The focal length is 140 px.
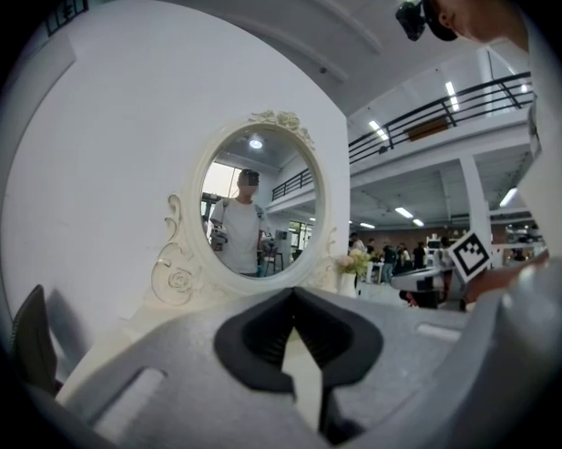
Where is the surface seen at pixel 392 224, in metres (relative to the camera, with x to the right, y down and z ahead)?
(4.517, 0.027, 4.668)

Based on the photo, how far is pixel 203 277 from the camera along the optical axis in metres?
0.35

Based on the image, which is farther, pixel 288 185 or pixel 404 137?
pixel 404 137

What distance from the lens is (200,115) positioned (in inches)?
13.50

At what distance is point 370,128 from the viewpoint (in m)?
3.66

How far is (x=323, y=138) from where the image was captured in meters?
0.61

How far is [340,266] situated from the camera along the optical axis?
601mm

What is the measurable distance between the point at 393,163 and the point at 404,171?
0.27 m

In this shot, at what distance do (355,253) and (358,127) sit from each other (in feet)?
17.45

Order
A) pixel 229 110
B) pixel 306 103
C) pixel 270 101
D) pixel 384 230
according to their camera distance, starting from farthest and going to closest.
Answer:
pixel 384 230 → pixel 306 103 → pixel 270 101 → pixel 229 110

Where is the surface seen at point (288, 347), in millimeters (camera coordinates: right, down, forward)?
(19, 381, 345)

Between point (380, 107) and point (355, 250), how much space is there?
5.12 metres

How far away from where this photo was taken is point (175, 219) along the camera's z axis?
0.32 metres

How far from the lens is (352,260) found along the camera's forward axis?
22.90 inches

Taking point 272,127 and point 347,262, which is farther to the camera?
point 347,262

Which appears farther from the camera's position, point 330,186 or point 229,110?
point 330,186

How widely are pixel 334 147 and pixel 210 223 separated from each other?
71.2 centimetres

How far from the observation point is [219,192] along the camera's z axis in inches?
16.43

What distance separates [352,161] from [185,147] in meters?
3.40

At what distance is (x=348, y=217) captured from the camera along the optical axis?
2.277 feet

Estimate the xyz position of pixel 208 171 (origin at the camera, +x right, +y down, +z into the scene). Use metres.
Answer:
(-0.221, -0.158, 0.374)

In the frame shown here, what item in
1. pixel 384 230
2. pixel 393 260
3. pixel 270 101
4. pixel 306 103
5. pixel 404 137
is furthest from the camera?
pixel 384 230

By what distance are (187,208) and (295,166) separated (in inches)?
17.24
